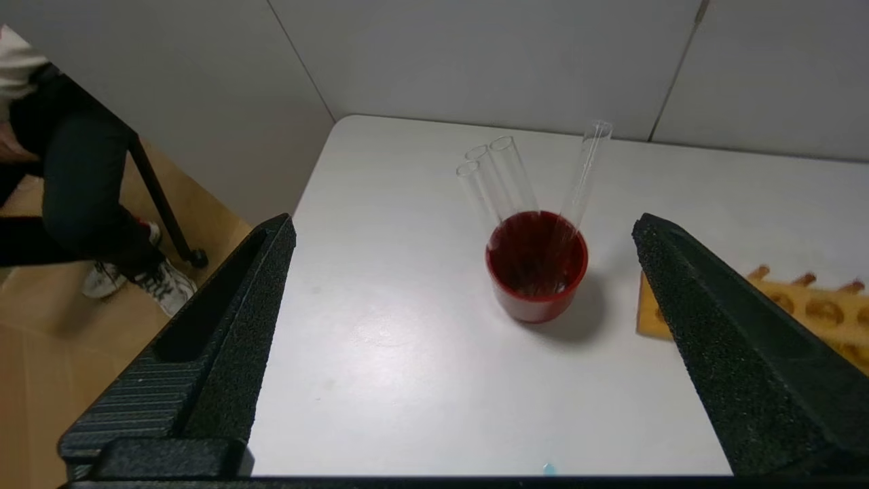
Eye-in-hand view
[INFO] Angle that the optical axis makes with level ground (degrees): 63
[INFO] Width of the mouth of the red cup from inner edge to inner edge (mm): 73
